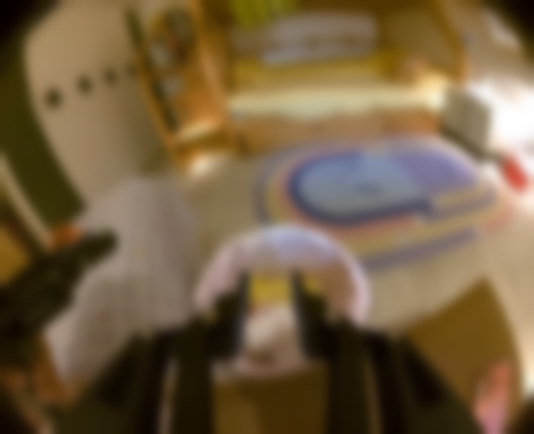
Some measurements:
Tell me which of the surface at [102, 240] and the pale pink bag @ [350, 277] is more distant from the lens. pale pink bag @ [350, 277]
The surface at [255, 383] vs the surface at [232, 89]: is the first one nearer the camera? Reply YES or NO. YES
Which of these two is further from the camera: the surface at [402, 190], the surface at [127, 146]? surface at [127, 146]
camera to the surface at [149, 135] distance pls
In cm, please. 178.5
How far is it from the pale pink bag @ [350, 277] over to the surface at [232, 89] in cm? 173.7
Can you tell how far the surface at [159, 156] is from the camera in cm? 194.7
